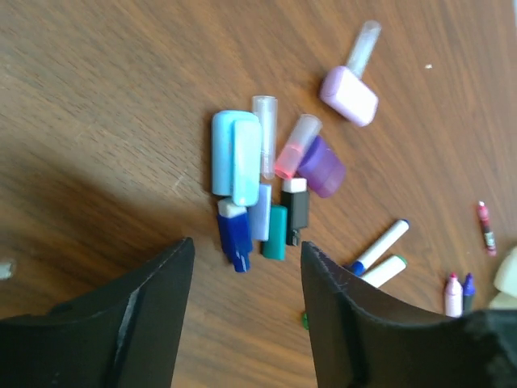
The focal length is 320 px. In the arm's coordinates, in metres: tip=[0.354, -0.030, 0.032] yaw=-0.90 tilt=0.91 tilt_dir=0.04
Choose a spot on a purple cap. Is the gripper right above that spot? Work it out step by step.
Purple cap: at (321, 169)
Spot straight below the gripper: (230, 241)
Gap right in the image ~ 0.061 m
Gap up in the image ~ 0.035 m
Image right, in the arm's axes = (cos(yaw), sin(yaw)) = (cos(-0.90), sin(-0.90)) = (0.622, -0.783)
Image up, in the arm's axes = (-sin(yaw), cos(yaw)) = (0.783, 0.622)
Move = gap right * image right + gap up * image up = 0.061 * (0.622, -0.783) + 0.035 * (0.783, 0.622) = (0.065, -0.026) m
Goal = tip + move = (0.354, -0.030) + (0.065, -0.026) = (0.419, -0.056) m
Length of the move = sqrt(0.065**2 + (-0.026)**2) = 0.070 m
Lined up (within 0.02 m)? 0.070 >= 0.02, so no
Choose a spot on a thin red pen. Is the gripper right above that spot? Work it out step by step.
Thin red pen: at (481, 208)
Spot straight below the gripper: (230, 241)
Gap right in the image ~ 0.389 m
Gap up in the image ~ -0.026 m, ignoring height (the point only appears above the landing spot because of the viewpoint)
Image right, in the arm's axes = (cos(yaw), sin(yaw)) = (cos(-0.90), sin(-0.90)) = (0.622, -0.783)
Image up, in the arm's axes = (-sin(yaw), cos(yaw)) = (0.783, 0.622)
Move = gap right * image right + gap up * image up = 0.389 * (0.622, -0.783) + (-0.026) * (0.783, 0.622) = (0.222, -0.321) m
Goal = tip + move = (0.354, -0.030) + (0.222, -0.321) = (0.576, -0.351) m
Length of the move = sqrt(0.222**2 + (-0.321)**2) = 0.390 m
Lined up (within 0.02 m)? 0.390 >= 0.02, so no
